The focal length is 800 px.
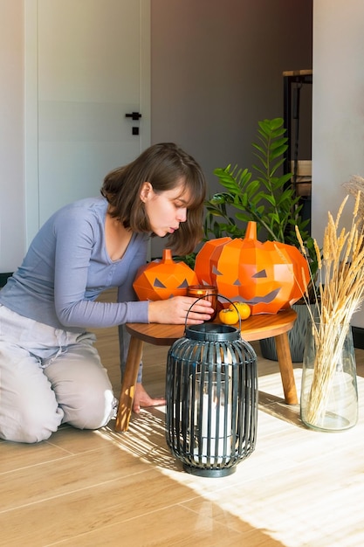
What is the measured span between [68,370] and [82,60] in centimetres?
353

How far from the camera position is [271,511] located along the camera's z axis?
191 cm

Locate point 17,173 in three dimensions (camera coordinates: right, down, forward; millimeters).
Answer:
(-1088, -659, 5242)

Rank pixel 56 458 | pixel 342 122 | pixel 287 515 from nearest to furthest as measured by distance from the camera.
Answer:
pixel 287 515
pixel 56 458
pixel 342 122

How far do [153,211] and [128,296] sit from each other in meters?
0.41

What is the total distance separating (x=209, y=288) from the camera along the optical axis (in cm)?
242

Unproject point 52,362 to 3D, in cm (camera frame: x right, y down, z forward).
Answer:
(-41, 28, 252)

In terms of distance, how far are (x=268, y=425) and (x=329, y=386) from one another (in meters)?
0.25

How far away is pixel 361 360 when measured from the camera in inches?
137

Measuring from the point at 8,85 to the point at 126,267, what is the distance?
117 inches

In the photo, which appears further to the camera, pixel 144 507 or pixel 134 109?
pixel 134 109

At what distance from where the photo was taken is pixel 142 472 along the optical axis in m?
2.16

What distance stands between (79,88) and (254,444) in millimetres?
3925

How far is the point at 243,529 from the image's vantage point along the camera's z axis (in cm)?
182

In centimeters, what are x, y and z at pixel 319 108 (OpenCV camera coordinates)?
(65, -78, 375)

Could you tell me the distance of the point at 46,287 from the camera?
8.25 ft

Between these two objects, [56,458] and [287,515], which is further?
[56,458]

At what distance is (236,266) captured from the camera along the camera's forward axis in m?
2.52

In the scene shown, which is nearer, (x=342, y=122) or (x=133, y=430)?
(x=133, y=430)

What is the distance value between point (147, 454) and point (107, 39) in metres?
4.01

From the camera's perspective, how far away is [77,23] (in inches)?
215

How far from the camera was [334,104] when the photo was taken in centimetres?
368

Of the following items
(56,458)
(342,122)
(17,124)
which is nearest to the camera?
(56,458)
